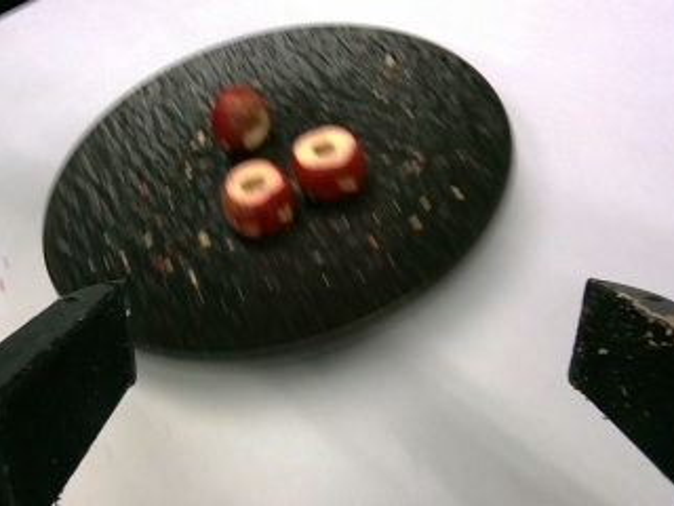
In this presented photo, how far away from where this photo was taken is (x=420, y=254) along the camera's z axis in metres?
0.163

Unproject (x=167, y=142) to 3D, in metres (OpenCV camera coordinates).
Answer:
(-0.090, -0.058, 0.236)

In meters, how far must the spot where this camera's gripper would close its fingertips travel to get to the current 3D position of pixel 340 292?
0.047

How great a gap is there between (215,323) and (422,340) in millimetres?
73

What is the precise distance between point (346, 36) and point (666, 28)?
0.541ft

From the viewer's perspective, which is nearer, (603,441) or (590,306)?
(590,306)

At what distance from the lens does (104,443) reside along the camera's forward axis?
0.513 feet

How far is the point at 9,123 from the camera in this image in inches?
11.88

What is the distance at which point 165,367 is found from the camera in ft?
0.561

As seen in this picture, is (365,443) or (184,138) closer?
(365,443)

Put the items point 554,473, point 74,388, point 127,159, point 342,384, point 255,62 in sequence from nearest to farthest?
point 74,388, point 554,473, point 342,384, point 127,159, point 255,62

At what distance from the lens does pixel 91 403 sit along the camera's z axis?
0.073 m

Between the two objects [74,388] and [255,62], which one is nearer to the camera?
[74,388]

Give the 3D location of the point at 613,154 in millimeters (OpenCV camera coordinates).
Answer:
(118, -42, 202)

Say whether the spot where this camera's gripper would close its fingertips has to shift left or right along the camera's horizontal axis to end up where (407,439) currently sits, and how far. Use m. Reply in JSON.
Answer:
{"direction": "right", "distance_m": 0.020}

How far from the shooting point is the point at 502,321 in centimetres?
16.4

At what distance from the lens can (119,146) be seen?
232 millimetres

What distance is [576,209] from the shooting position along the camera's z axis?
18.8 centimetres

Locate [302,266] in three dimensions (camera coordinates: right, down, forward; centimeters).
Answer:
(-1.3, 0.5, 17.5)

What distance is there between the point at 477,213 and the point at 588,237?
0.048 meters

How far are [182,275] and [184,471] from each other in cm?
7.2

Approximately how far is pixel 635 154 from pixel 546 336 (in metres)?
0.098

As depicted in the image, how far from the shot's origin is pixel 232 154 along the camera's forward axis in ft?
0.740

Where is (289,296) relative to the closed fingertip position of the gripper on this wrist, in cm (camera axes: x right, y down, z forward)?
(-1.9, 0.9, 5.0)

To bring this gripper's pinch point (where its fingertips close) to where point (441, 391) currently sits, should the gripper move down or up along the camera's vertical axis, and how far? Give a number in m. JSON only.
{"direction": "down", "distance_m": 0.039}

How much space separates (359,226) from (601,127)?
0.403 feet

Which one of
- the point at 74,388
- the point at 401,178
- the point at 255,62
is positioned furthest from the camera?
the point at 255,62
